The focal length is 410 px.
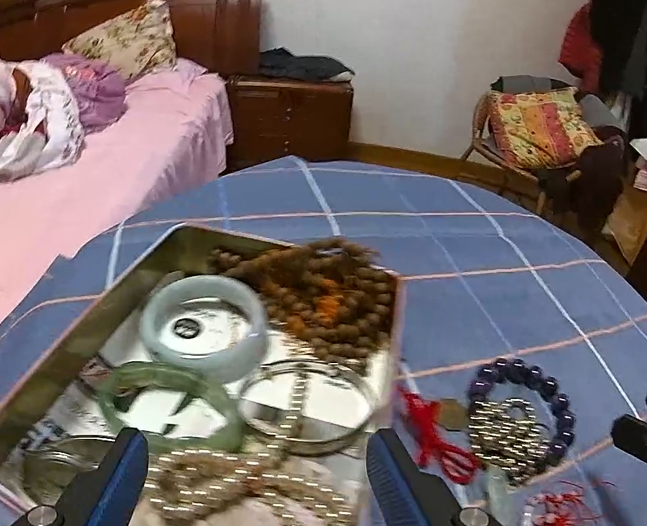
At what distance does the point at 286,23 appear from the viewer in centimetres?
177.2

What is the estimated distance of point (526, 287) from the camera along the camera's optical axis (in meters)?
0.335

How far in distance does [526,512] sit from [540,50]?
2.441 metres

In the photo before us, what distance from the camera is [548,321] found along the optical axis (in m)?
0.303

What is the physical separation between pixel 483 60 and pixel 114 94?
1.810m

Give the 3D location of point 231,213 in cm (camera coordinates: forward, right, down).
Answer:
(34.6, -7.8, -4.3)

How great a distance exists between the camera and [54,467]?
12.3 cm

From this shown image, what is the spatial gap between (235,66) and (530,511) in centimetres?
183.9

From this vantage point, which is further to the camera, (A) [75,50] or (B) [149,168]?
(A) [75,50]

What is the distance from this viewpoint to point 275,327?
0.248 metres

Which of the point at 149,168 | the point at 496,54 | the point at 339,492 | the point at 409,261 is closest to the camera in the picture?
the point at 339,492

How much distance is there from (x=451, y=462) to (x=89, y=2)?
2.137m

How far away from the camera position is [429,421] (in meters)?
0.198

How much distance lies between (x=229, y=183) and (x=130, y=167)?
529mm

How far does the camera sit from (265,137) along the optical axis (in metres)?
1.716

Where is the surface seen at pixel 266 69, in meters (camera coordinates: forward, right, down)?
(1.680, -0.219, -0.873)

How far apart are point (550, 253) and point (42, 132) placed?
1.004 meters

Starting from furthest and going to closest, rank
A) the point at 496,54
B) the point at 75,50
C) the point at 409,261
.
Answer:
1. the point at 496,54
2. the point at 75,50
3. the point at 409,261

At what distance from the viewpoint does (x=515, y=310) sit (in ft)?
1.008

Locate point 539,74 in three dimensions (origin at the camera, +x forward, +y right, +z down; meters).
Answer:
(1.938, 1.261, -1.109)

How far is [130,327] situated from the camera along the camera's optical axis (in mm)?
215

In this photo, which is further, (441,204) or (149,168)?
(149,168)

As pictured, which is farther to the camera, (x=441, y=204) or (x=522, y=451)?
(x=441, y=204)
